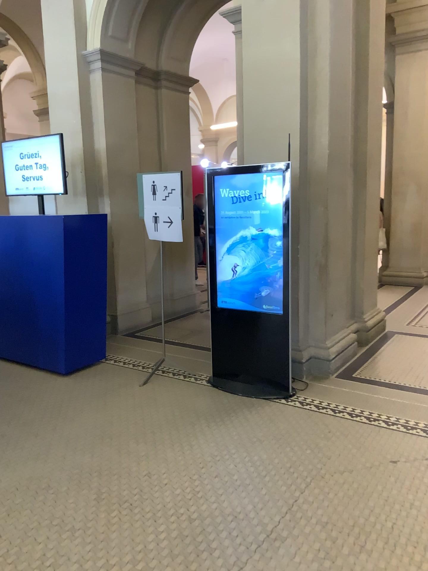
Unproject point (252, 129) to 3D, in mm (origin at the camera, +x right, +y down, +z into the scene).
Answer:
(323, -1347, 4148)

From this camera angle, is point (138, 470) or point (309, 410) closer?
point (138, 470)

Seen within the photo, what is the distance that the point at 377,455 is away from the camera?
9.43 feet

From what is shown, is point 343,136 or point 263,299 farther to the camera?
point 343,136

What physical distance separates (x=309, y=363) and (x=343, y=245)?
1214mm

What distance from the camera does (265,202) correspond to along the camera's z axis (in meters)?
3.69

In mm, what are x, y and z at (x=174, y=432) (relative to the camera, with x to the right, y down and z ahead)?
(-278, 1009, 3221)

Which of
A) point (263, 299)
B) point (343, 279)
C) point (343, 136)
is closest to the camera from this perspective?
point (263, 299)

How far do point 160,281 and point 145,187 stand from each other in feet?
2.71

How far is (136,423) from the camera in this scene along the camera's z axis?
132 inches

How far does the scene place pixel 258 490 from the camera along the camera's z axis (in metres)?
2.55

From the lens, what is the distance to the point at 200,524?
2291 mm

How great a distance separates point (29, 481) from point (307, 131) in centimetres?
324

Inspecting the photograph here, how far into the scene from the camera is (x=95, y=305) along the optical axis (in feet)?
14.9

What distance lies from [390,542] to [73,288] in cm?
321

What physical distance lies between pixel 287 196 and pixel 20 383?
111 inches

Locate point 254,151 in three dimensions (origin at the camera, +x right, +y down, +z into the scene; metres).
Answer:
(0.35, -1.16, 4.18)

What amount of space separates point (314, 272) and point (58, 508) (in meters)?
2.68

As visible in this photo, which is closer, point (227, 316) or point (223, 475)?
point (223, 475)

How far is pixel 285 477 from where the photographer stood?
2668 mm

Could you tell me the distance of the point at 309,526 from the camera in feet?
7.41

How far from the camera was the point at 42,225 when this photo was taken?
4168mm

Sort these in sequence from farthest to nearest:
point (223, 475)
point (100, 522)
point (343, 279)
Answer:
1. point (343, 279)
2. point (223, 475)
3. point (100, 522)
